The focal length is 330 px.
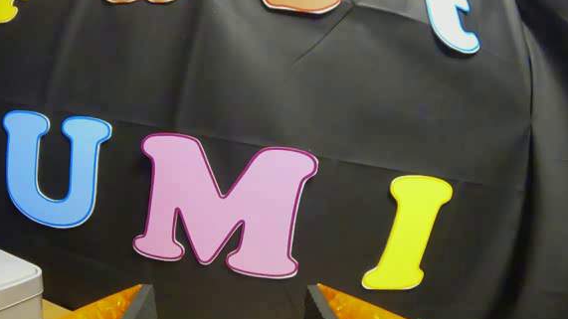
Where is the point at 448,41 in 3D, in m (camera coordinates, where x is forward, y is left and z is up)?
(0.659, -0.419, 0.320)

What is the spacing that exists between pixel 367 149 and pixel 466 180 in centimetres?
26.2

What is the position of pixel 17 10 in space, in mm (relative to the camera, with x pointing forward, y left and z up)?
(554, 724, 484)

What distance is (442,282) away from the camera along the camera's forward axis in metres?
0.642

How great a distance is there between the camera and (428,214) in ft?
2.075

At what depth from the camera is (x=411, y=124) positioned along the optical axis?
636mm

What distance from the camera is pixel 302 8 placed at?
64.2 centimetres

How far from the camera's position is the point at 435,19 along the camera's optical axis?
26.03 inches

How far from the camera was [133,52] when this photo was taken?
1.995 ft

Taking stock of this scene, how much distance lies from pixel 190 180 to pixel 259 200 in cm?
14.5

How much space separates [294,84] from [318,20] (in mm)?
185

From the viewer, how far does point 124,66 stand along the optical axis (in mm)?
607

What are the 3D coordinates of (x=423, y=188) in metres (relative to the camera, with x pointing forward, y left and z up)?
(0.631, -0.300, -0.070)

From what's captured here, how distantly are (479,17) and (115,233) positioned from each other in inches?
43.87

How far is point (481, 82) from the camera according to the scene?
65.1cm

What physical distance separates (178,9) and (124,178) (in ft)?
1.468

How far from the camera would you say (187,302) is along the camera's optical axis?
24.97 inches

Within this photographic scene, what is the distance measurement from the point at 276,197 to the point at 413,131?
0.328 m
